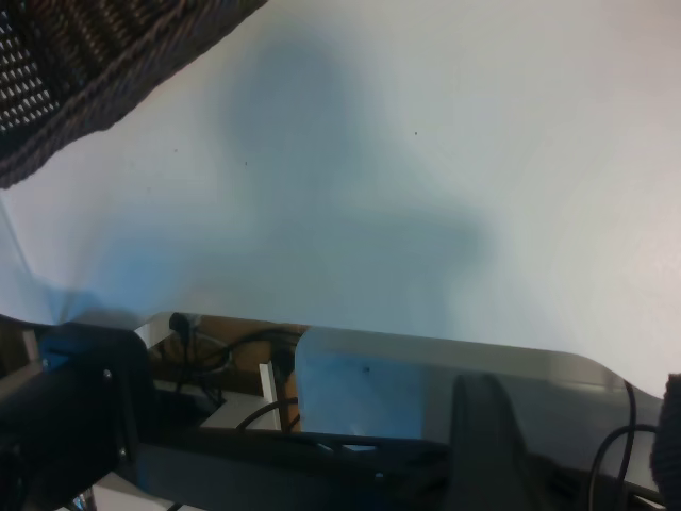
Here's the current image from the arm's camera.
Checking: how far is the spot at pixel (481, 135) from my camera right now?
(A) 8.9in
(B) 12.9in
B
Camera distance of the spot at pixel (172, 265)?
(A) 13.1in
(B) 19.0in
B
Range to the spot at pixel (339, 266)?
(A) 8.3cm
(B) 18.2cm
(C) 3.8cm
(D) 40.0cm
D
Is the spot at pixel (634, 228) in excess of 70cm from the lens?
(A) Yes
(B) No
B
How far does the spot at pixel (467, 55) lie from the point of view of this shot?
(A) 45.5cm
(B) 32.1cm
B
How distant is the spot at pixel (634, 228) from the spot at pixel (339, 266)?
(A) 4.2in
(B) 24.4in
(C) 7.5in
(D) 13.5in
C
